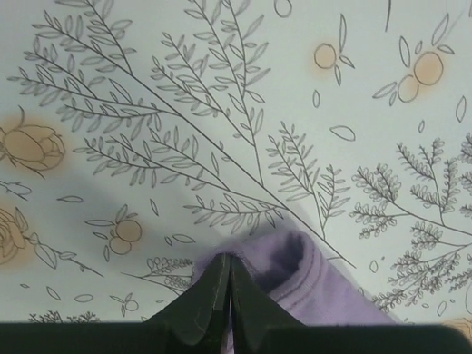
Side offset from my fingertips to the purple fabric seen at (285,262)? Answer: right: 1.0 inches
